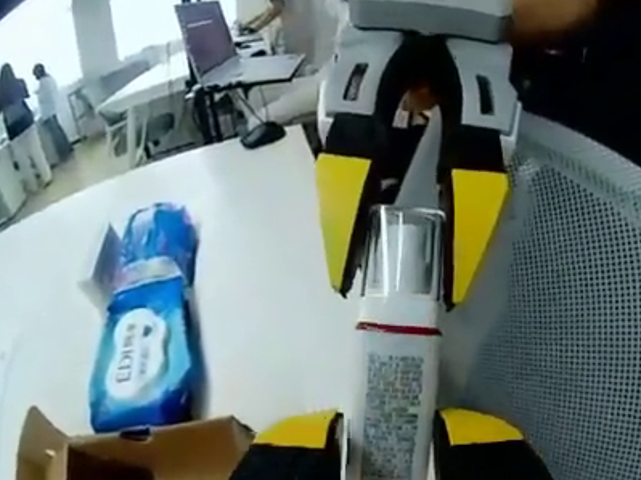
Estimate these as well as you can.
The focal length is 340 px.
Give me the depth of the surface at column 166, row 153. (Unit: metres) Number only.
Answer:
2.25
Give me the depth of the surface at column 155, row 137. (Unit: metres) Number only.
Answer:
2.18
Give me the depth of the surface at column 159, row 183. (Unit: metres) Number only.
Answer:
0.63
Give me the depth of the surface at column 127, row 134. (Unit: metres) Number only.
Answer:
1.90
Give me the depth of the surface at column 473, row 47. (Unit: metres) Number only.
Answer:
0.13
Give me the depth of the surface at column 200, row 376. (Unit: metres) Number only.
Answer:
0.30
